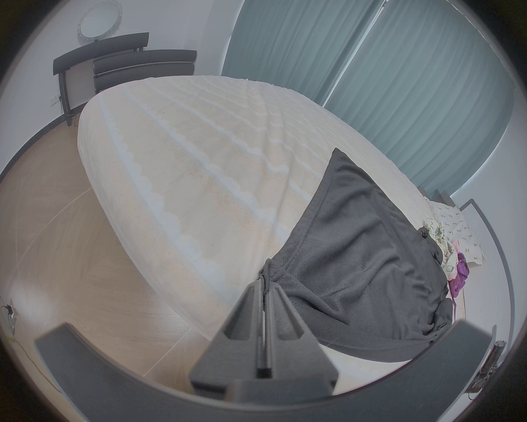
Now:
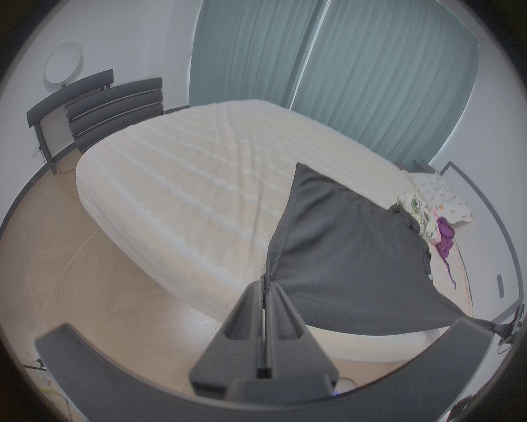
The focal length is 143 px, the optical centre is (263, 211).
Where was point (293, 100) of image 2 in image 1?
[327, 99]
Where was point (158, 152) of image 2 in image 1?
[172, 101]
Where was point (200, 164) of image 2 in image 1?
[218, 119]
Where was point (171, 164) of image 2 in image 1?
[182, 113]
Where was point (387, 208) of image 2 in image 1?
[416, 228]
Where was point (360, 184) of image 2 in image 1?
[393, 195]
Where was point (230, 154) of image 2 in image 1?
[257, 120]
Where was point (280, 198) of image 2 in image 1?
[315, 182]
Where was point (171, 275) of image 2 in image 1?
[135, 254]
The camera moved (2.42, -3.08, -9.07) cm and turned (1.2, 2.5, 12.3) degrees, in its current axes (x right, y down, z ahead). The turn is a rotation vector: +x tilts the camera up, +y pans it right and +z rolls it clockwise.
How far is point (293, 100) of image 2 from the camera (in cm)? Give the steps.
Match in image 1: (327, 99)
Lens distortion: too large to triangulate
Depth ≈ 132.1 cm
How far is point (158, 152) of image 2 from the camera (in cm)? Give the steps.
Match in image 1: (172, 101)
Lens distortion: too large to triangulate
Depth ≈ 32.5 cm
